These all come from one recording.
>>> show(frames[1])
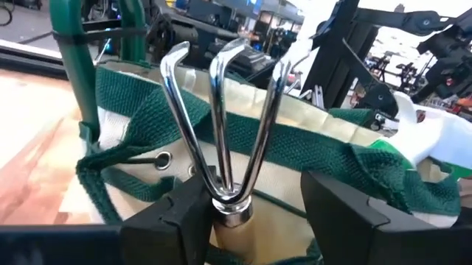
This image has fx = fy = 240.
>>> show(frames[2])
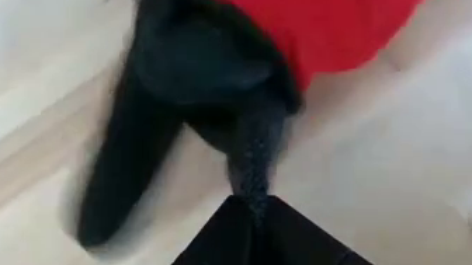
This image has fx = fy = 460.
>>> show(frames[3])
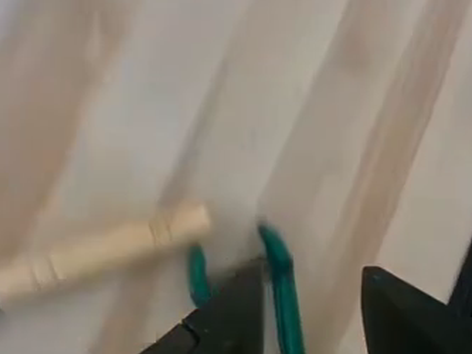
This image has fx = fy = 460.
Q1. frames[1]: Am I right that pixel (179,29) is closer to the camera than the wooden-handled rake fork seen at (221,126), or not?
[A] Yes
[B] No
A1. [B]

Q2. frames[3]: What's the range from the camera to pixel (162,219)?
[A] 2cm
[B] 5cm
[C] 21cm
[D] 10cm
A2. [C]

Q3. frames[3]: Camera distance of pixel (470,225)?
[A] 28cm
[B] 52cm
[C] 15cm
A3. [A]

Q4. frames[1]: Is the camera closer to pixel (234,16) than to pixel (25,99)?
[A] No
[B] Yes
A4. [A]

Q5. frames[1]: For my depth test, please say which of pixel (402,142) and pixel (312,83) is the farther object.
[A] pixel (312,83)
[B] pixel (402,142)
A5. [A]

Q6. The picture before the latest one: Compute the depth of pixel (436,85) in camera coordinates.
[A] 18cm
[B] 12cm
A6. [A]

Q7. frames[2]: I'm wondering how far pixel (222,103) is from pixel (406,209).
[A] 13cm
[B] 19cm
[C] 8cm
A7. [C]

